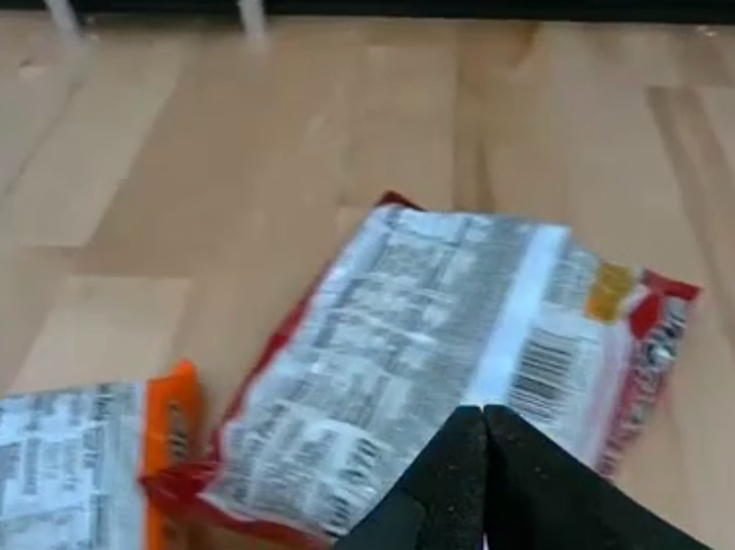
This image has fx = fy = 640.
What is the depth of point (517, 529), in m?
0.078
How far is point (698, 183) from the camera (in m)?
0.276
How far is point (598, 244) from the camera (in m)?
0.251
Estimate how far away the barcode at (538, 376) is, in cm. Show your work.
True span ≈ 1.4 cm
Edge pixels: (517, 371), (568, 383)
Span in pixels = √((568 - 517)² + (383 - 371)²) = 52 px
Distance = focal length × true span / span in pixels = 640 × 1.4 / 52 = 17.2 cm
